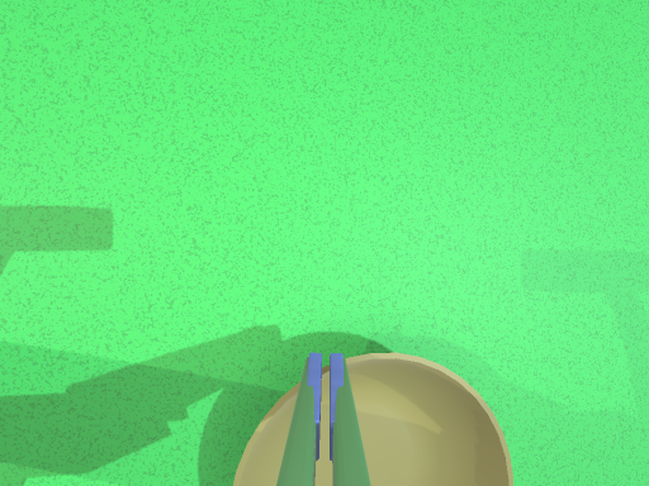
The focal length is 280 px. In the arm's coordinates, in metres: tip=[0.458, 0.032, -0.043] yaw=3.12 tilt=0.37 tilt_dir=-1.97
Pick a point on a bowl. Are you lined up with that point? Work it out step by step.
Bowl: at (398, 428)
Where the gripper would land: (316, 341)
Offset right in the image ≈ 0.055 m
Offset up in the image ≈ -0.056 m
Image right, in the arm's axes = (cos(yaw), sin(yaw)) = (cos(3.12), sin(3.12)) = (-1.000, 0.022)
Image up, in the arm's axes = (-sin(yaw), cos(yaw)) = (-0.022, -1.000)
Move = offset right × image right + offset up × image up = 0.055 × (-1.000, 0.022) + (-0.056) × (-0.022, -1.000) = (-0.054, 0.057) m
Goal = tip + move = (0.458, 0.032) + (-0.054, 0.057) = (0.404, 0.089) m
Length of the move = √((-0.054)² + 0.057²) = 0.079 m
Lined up (within 0.02 m)? 0.079 ≥ 0.02, so no
